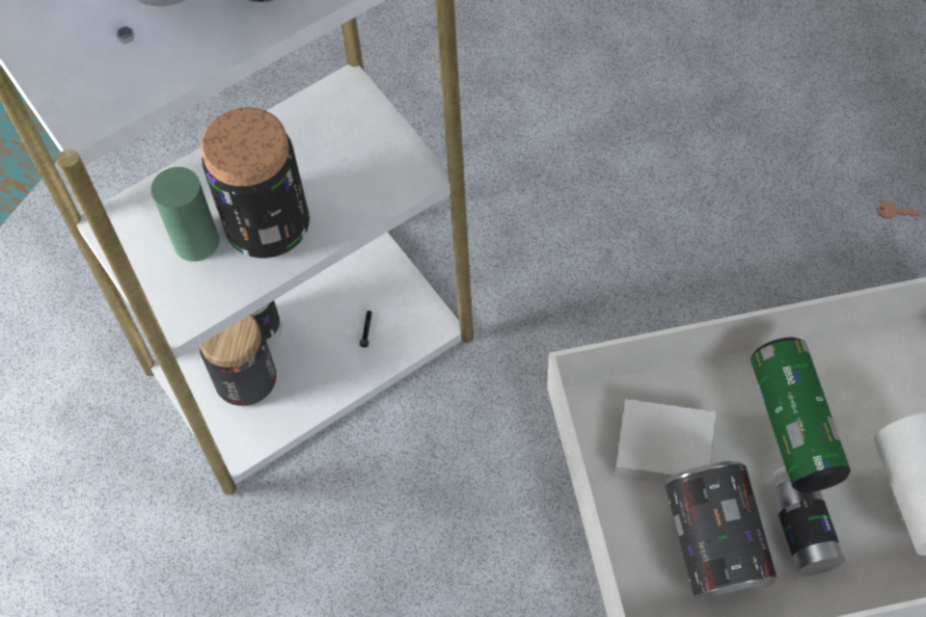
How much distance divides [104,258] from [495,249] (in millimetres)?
455

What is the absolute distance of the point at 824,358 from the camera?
136.9 centimetres

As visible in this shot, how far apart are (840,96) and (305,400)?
67.3 cm

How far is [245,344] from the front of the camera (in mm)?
1272

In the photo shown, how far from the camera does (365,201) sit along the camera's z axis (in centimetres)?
114.4

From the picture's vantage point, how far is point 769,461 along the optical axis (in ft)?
4.326

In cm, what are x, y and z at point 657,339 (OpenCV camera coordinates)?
(18.3, 3.0, 131.4)

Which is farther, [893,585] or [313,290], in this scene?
[313,290]

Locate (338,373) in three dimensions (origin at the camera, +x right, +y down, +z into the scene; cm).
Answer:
(-12.2, 6.4, 136.5)

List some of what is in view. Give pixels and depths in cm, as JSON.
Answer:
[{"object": "nut", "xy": [125, 31], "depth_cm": 89.3}, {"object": "jar", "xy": [255, 182], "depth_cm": 102.7}]

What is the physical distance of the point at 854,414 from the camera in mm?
1339

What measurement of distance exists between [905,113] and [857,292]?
29.3 cm

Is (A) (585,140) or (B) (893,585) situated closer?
(B) (893,585)

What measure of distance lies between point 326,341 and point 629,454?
319mm

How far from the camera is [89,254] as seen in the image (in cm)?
118.1

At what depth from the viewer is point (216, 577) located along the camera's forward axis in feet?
4.214

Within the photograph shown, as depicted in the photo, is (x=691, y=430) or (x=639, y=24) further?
(x=639, y=24)

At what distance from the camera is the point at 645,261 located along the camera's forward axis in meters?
1.432
